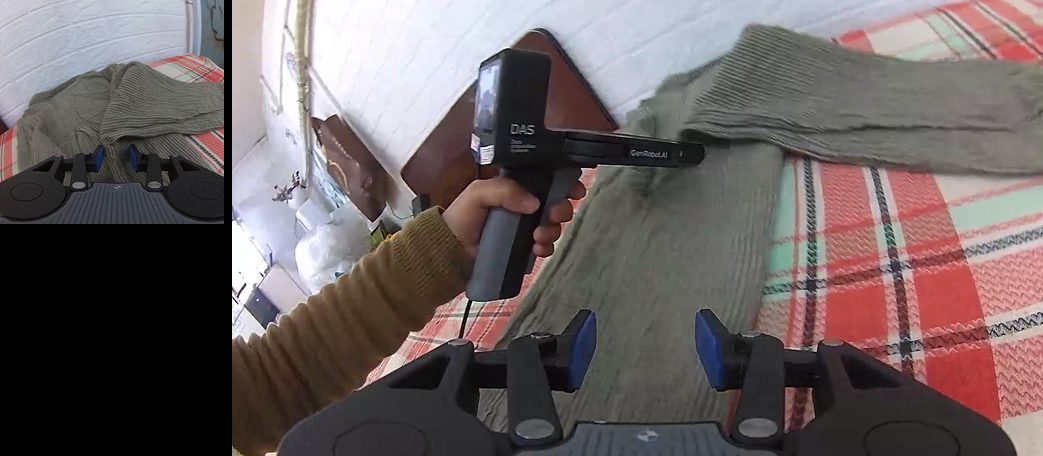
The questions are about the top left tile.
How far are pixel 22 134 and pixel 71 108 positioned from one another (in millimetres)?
122

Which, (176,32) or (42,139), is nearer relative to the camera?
(42,139)

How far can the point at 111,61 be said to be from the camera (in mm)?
377

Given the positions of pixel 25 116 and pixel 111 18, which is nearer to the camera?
pixel 25 116

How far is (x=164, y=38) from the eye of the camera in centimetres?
41.0

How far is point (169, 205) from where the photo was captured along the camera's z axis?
0.04 metres

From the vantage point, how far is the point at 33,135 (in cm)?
19.1

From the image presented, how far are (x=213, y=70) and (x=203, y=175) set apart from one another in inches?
16.22

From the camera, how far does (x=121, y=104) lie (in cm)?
18.6

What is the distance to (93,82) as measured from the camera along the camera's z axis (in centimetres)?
29.4

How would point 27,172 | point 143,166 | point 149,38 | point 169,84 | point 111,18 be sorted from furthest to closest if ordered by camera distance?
point 149,38
point 111,18
point 169,84
point 143,166
point 27,172

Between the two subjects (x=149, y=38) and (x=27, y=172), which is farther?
(x=149, y=38)

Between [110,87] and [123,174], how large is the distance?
0.623 feet

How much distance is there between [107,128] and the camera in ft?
0.53

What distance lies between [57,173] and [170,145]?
0.15 m

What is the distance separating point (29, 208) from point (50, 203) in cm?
1.1

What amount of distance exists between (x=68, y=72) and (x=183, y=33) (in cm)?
51.7

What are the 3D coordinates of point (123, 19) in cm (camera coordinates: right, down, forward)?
(3.2, -27.6, 31.3)

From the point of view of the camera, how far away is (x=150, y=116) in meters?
0.19

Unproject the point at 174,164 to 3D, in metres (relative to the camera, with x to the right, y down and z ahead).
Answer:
(0.043, 0.036, 0.076)

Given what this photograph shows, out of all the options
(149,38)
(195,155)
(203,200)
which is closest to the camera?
(203,200)

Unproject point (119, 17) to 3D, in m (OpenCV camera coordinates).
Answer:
(0.019, -0.278, 0.302)

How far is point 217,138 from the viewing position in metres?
0.16
